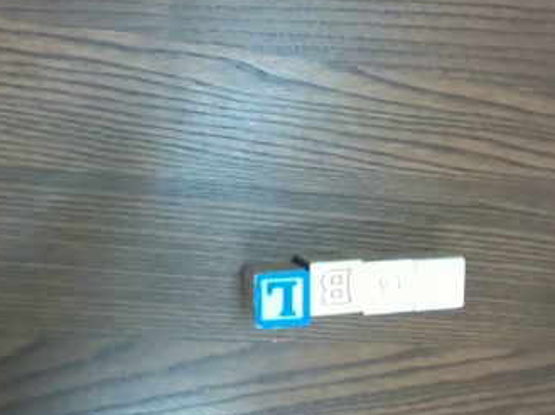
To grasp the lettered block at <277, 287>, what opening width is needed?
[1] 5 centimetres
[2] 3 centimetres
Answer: [2] 3 centimetres
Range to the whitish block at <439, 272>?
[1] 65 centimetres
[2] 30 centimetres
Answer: [2] 30 centimetres
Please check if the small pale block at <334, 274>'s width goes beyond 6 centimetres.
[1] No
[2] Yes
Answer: [1] No
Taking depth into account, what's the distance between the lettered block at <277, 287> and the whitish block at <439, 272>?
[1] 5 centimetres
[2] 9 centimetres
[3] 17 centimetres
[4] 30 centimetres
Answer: [2] 9 centimetres
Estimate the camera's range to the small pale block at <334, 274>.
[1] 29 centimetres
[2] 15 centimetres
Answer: [1] 29 centimetres
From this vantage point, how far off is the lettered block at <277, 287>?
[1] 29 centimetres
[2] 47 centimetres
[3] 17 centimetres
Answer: [1] 29 centimetres
